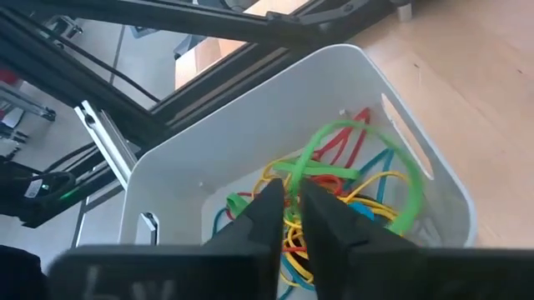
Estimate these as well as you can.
Q: Is the target, the pale grey-white shallow plastic bin @ column 206, row 163, left or right of where the fingers are?
A: Left
Q: Ignoring left-right and up-down, how far ahead of the fingers along the approach axis is the pale grey-white shallow plastic bin @ column 206, row 163?
A: 0.12 meters
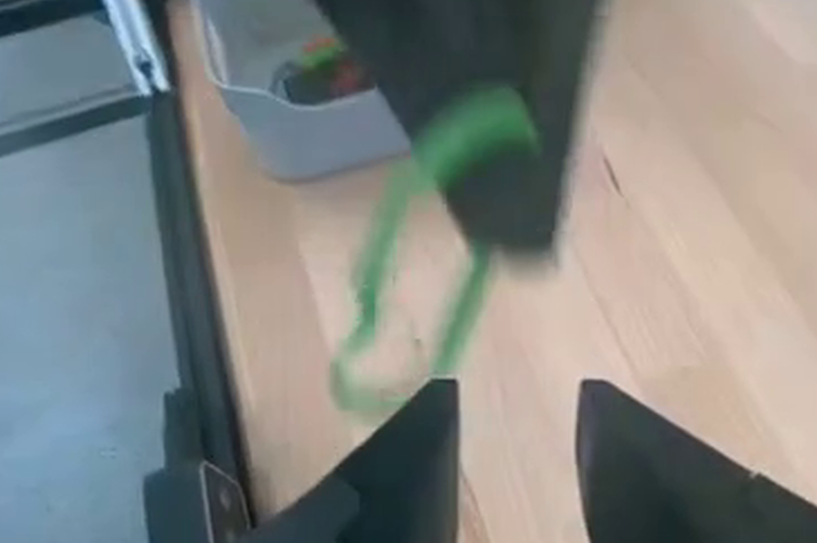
Q: Is the target, the pale grey-white shallow plastic bin @ column 259, row 19, left or right of where the fingers are?
A: Left
Q: Ignoring left-right and up-down, how far ahead of the fingers along the approach axis is the pale grey-white shallow plastic bin @ column 259, row 19?
A: 0.41 meters
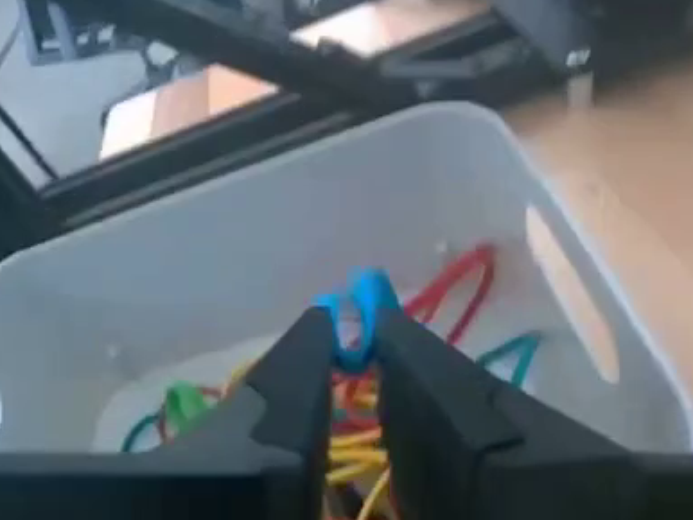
Q: Is the target, the pale grey-white shallow plastic bin @ column 130, row 307, left or right of where the fingers are?
A: Left
Q: Ignoring left-right and up-down, how far ahead of the fingers along the approach axis is the pale grey-white shallow plastic bin @ column 130, row 307?
A: 0.11 meters
